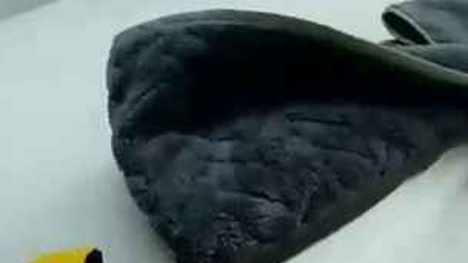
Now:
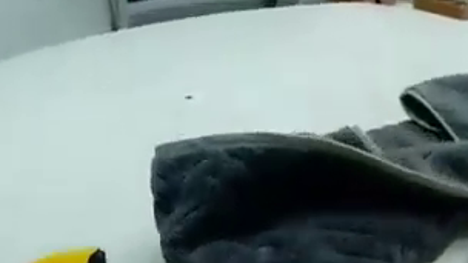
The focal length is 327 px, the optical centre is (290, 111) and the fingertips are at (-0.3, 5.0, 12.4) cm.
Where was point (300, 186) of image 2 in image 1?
[268, 71]
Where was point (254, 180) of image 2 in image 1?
[213, 56]
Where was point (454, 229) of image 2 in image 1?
[446, 134]
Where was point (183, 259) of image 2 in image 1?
[134, 151]
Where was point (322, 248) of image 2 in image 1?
[293, 139]
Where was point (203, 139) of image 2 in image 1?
[160, 20]
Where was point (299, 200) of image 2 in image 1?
[266, 88]
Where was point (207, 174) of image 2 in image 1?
[162, 52]
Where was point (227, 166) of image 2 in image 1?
[183, 46]
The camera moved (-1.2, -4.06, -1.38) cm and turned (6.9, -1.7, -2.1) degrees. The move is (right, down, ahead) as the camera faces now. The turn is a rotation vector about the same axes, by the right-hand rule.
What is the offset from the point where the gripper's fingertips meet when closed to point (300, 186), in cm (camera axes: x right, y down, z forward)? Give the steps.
Match in image 1: (268, 71)
Lens distortion: small
Without the rotation = (268, 71) rotated by (-6.9, 1.7, 2.1) degrees = (279, 110)
Shift in y = 110 - 186 = -76 px
Pixels from centre = 110 - 111 = -1 px
Depth = (focal length * move down - pixels from centre * move ahead) / shift = (327 * (-4.06) - (-1) * (-1.38)) / (-76) = (-1327.62 - 1.38) / (-76) = -1329 / (-76) = 17.5 cm
Right of the camera = (x - centre x) * depth / focal length = (300 - 290) * 17.5 / 327 = 0.5 cm
Down from the camera = (y - centre y) * depth / focal length = (186 - 111) * 17.5 / 327 = 4.0 cm
From the fingertips = (right, down, depth) - fingertips = (0.5, 4.0, 17.5) - (-0.3, 5.0, 12.4) = (0.8, -1.0, 5.1) cm
Between the fingers? no
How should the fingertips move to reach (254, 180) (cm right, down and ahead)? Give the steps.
Match in image 1: (213, 56)
Lens distortion: small
Without the rotation = (213, 56) rotated by (-6.9, 1.7, 2.1) degrees = (225, 94)
Shift in y = 94 - 180 = -86 px
Pixels from centre = 94 - 111 = -17 px
Depth = (focal length * move down - pixels from centre * move ahead) / shift = (327 * (-4.06) - (-17) * (-1.38)) / (-86) = (-1327.62 - 23.46) / (-86) = -1351.08 / (-86) = 15.7 cm
Right of the camera = (x - centre x) * depth / focal length = (254 - 290) * 15.7 / 327 = -1.7 cm
Down from the camera = (y - centre y) * depth / focal length = (180 - 111) * 15.7 / 327 = 3.3 cm
From the fingertips = (right, down, depth) - fingertips = (-1.7, 3.3, 15.7) - (-0.3, 5.0, 12.4) = (-1.4, -1.7, 3.3) cm
Between the fingers? no
